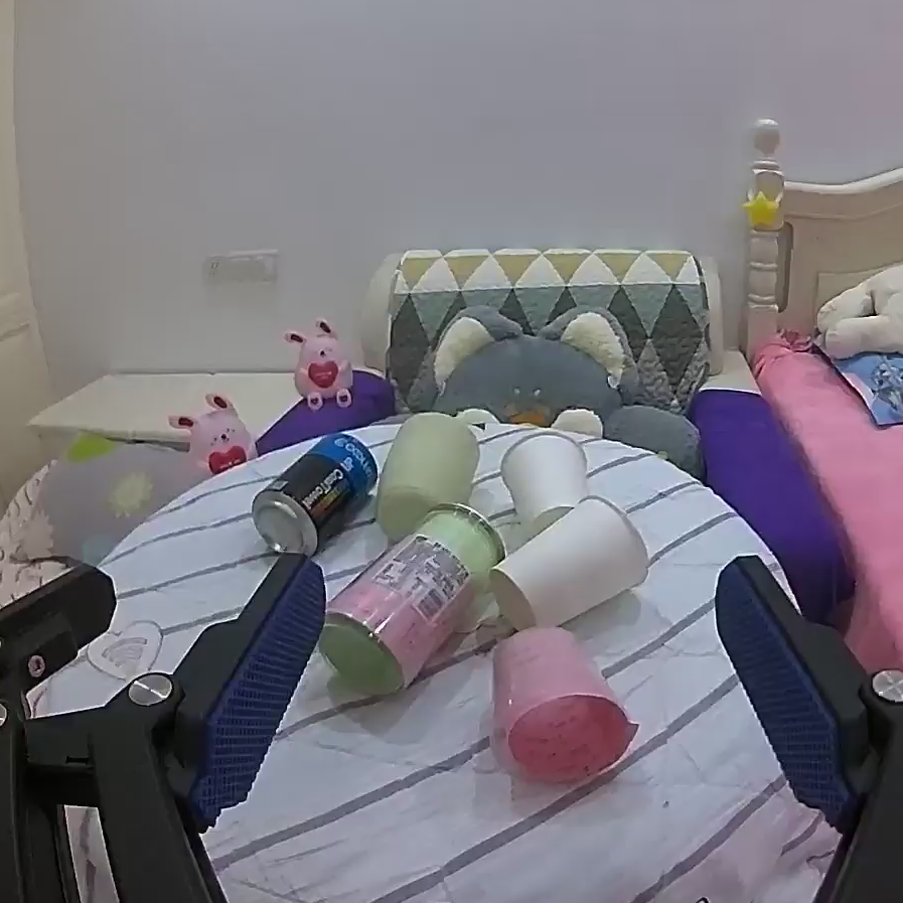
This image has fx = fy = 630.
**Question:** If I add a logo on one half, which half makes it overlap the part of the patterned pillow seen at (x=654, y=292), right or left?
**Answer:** right

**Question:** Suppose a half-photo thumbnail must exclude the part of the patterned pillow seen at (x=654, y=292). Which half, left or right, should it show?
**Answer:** left

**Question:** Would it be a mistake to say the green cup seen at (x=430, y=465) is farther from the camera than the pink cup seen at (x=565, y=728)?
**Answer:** no

